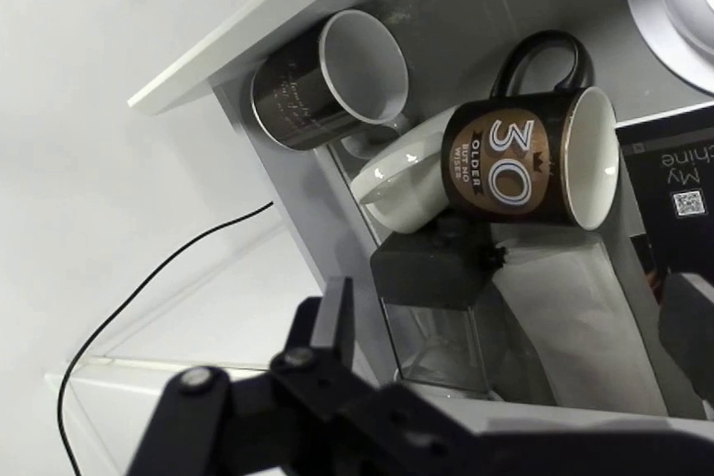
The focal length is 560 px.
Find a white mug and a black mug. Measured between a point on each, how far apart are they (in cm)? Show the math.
White mug: at (396, 185), depth ≈ 43.6 cm
Black mug: at (528, 154), depth ≈ 33.8 cm
Difference in the image plane ≈ 7.9 cm
Depth difference = 43.6 - 33.8 = 9.8 cm
Straight-line distance = √(difference in the image plane² + depth difference²) = √(7.9² + 9.8²) = 12.6 cm
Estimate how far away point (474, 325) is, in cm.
46.7
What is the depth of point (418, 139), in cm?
41.2
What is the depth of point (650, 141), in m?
0.373
